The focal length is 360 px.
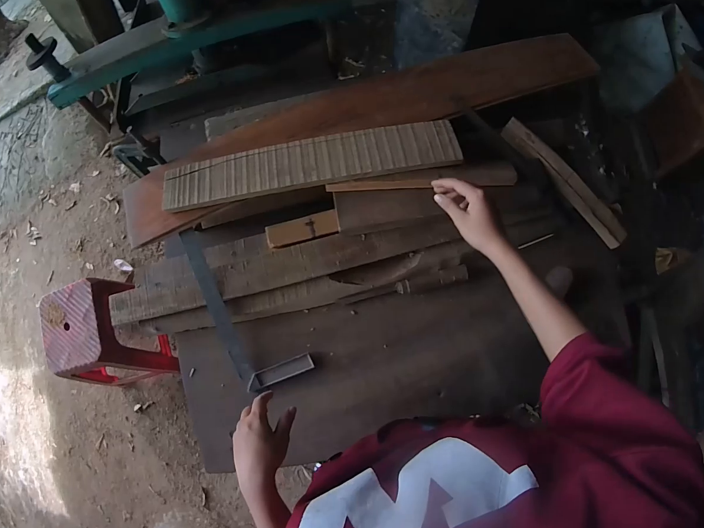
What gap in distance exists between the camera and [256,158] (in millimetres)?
534

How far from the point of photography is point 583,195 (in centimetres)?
55.8

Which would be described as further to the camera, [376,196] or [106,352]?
[106,352]

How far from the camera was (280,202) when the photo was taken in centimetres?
58.1

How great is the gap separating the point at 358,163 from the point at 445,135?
14.7 cm

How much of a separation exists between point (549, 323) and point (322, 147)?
0.402 meters

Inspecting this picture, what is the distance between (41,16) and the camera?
5.231 feet

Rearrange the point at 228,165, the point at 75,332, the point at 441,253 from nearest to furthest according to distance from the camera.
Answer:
the point at 228,165 → the point at 441,253 → the point at 75,332

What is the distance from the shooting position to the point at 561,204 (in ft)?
1.857

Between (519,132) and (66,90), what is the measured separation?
0.868 meters

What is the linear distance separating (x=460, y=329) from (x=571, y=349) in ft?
0.818

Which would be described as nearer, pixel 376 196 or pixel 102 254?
pixel 376 196

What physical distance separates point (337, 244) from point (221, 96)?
39.4 centimetres

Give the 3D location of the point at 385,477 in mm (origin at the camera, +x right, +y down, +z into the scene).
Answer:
(32, 190, 281)

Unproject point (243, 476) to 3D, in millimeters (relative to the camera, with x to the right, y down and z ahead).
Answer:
(-116, 238, 339)

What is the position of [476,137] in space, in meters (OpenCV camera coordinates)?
(0.206, -0.203, 0.542)

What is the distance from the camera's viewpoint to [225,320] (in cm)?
55.8

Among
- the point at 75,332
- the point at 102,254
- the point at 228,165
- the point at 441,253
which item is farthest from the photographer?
the point at 102,254

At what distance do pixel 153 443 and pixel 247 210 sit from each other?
125.9 cm

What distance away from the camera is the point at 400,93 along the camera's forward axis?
57.6 cm

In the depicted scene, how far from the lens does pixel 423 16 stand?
3.911 ft

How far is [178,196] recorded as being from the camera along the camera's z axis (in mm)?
517
